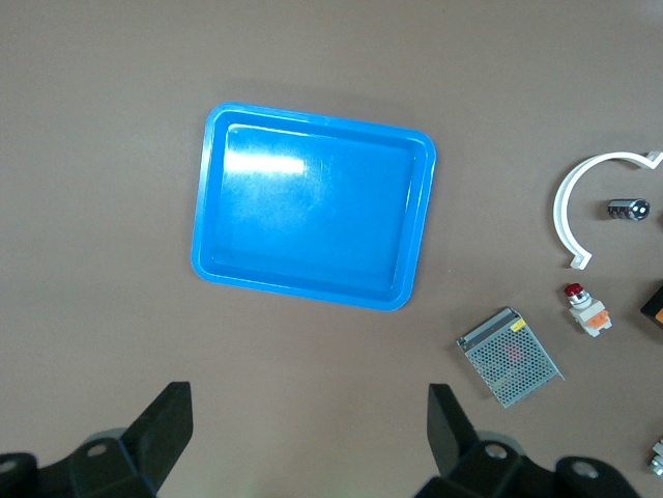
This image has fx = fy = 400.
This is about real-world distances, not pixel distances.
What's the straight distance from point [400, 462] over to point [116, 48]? 789 millimetres
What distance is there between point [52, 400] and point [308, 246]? 510 millimetres
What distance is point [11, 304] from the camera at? 652 millimetres
